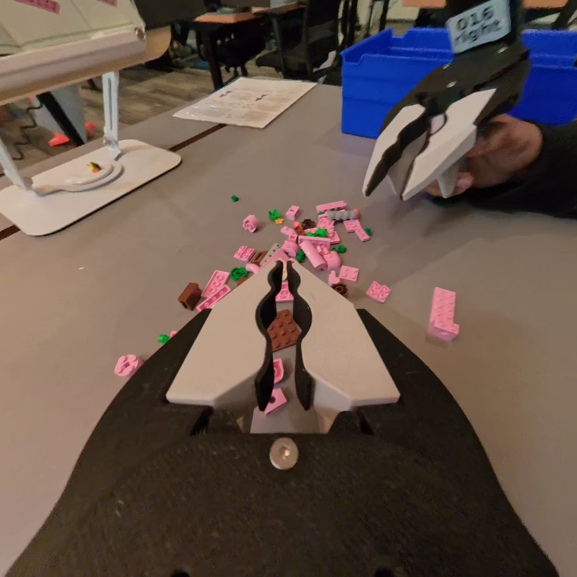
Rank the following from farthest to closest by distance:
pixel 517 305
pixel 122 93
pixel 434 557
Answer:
pixel 122 93, pixel 517 305, pixel 434 557

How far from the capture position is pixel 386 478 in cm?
4.7

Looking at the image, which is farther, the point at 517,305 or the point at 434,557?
the point at 517,305

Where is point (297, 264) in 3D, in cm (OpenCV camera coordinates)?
(0.4, -1.2, 12.7)

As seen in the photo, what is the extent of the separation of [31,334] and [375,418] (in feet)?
0.924

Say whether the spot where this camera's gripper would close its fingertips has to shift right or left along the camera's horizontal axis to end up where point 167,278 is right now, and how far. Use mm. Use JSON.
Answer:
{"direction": "left", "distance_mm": 120}

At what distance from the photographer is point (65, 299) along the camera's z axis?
8.97 inches

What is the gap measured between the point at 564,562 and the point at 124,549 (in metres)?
0.199

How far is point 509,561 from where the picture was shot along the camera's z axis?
38 millimetres

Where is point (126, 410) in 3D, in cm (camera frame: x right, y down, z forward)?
(-4.1, 3.1, 6.1)

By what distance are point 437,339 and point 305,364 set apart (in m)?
0.160

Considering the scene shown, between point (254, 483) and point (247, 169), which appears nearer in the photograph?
point (254, 483)

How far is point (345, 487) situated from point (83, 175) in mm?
468

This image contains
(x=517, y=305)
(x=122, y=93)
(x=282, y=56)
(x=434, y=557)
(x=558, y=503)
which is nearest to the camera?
(x=434, y=557)

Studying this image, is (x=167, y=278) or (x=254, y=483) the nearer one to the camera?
(x=254, y=483)

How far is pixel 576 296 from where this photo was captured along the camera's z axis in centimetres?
20.5

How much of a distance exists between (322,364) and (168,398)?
4.4 centimetres

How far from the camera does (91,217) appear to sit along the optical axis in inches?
11.99

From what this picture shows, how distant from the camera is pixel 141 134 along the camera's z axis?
459mm

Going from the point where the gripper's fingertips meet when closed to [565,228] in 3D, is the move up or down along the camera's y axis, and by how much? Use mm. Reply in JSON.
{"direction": "up", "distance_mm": 48}

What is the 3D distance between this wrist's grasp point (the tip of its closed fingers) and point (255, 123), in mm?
428

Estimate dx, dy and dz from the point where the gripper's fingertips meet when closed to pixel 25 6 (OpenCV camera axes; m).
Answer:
(-0.228, -0.231, 0.058)

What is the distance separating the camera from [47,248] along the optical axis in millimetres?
273

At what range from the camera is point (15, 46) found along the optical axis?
20.7cm

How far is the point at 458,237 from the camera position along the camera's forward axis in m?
0.255

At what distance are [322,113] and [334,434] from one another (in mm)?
577

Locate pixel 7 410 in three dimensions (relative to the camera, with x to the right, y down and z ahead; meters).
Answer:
(-0.197, 0.086, 0.170)
